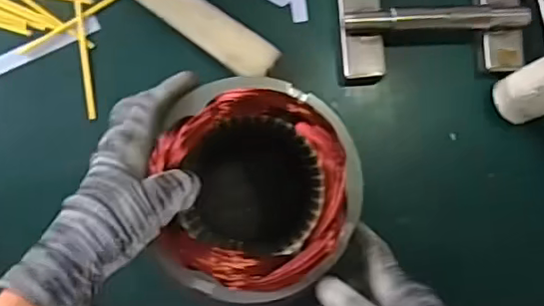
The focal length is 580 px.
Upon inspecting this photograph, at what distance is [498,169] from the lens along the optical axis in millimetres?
557

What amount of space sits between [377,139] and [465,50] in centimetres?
12.0

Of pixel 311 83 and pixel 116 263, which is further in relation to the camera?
pixel 311 83

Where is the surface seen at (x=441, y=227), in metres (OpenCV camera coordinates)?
(0.172, 0.075, 0.569)

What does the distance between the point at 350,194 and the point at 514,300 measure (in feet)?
0.89

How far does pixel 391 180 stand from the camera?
56.5cm

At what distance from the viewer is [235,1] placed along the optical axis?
561mm

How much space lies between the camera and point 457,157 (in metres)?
0.56

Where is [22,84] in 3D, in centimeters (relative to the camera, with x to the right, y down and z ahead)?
(-29.7, -8.4, 73.6)

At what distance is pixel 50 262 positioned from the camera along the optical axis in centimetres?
34.2

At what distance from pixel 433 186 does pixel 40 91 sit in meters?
0.50

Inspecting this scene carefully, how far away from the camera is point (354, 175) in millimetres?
412

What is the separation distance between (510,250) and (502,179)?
74 mm

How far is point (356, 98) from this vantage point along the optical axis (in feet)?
1.83

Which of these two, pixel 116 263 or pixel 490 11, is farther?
pixel 490 11

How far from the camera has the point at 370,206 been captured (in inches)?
22.33

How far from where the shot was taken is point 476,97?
1.790ft

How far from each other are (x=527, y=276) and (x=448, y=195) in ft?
0.38

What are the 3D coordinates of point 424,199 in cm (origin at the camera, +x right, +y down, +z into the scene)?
(15.4, 4.7, 56.5)

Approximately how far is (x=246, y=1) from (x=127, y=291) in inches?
11.53
